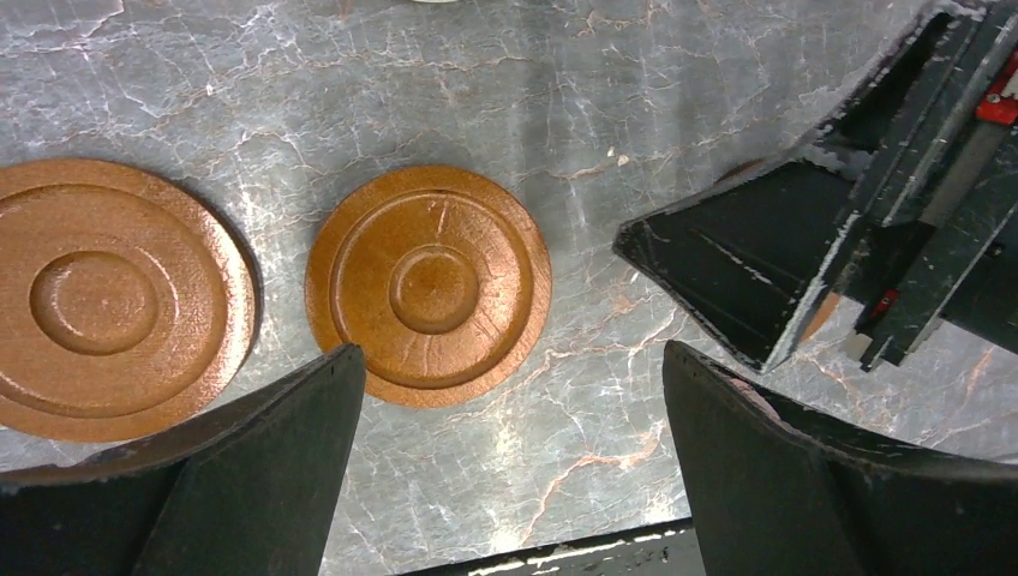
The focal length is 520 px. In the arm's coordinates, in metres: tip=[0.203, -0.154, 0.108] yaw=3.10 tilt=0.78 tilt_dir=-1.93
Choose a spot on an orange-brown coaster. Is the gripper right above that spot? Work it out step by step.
Orange-brown coaster: pixel (429, 285)
Spot straight below the gripper: (451, 300)
Offset right in the picture ≈ -0.010 m
Offset up in the picture ≈ 0.008 m
Picture right, in the arm's axes = (cos(yaw), sin(yaw)) = (cos(3.10), sin(3.10)) = (-0.999, 0.042)
Picture up, in the arm's axes = (-sin(yaw), cos(yaw)) = (-0.042, -0.999)
Move = offset right × picture right + offset up × picture up = -0.010 × (-0.999, 0.042) + 0.008 × (-0.042, -0.999) = (0.010, -0.008) m
Target = tip + move = (0.203, -0.154) + (0.010, -0.008) = (0.213, -0.162) m
Length of the move = √(0.010² + (-0.008)²) = 0.013 m
Lined up (within 0.02 m)? 0.013 < 0.02, so yes
